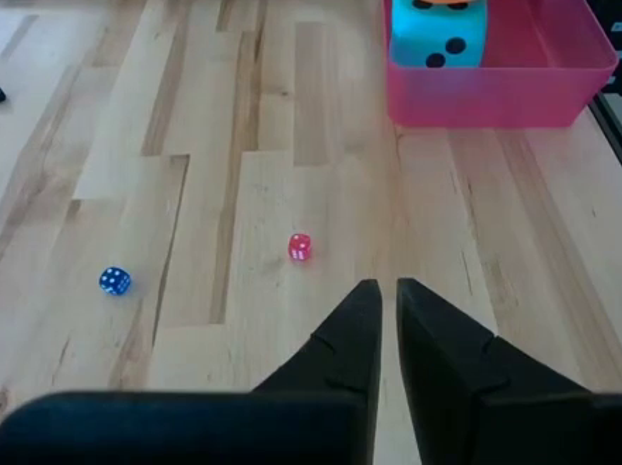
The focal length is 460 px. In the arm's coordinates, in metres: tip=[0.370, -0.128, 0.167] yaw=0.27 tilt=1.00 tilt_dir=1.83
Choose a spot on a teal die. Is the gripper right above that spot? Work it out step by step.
Teal die: pixel (440, 31)
Spot straight below the gripper: (363, 445)
Offset right in the picture ≈ 0.065 m
Offset up in the picture ≈ 0.296 m
Picture right, in the arm's axes = (cos(yaw), sin(yaw)) = (cos(0.27), sin(0.27)) = (0.964, 0.267)
Picture up, in the arm's axes = (-sin(yaw), cos(yaw)) = (-0.267, 0.964)
Move = offset right * picture right + offset up * picture up = 0.065 * (0.964, 0.267) + 0.296 * (-0.267, 0.964) = (-0.016, 0.303) m
Target = tip + move = (0.370, -0.128) + (-0.016, 0.303) = (0.354, 0.175) m
Distance to move = sqrt((-0.016)^2 + 0.303^2) = 0.303 m
Lined up (within 0.02 m)? 0.303 >= 0.02, so no
